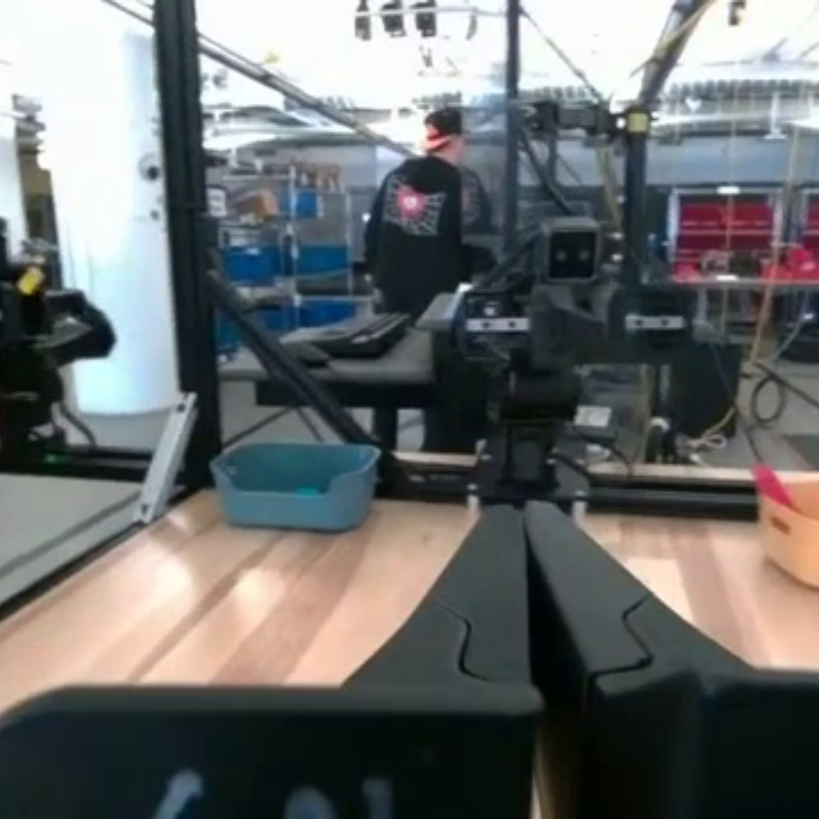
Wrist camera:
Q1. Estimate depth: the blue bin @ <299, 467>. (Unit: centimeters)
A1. Around 78 centimeters

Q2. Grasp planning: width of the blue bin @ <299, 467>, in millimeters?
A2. Around 148 millimeters

